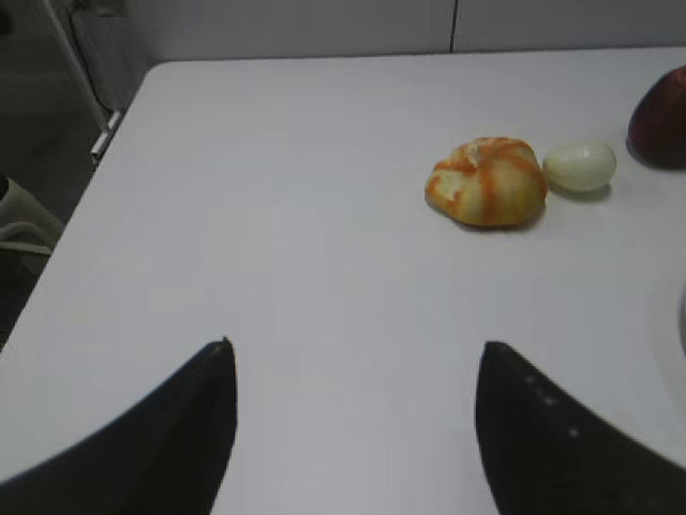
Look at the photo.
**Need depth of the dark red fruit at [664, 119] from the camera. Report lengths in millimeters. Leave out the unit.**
480

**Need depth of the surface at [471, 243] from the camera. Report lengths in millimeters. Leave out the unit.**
464

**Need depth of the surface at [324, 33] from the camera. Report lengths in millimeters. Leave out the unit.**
655

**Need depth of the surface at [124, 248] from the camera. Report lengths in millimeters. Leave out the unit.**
476

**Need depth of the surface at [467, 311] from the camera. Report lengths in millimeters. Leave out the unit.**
416

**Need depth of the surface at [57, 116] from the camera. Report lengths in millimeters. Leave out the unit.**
1951

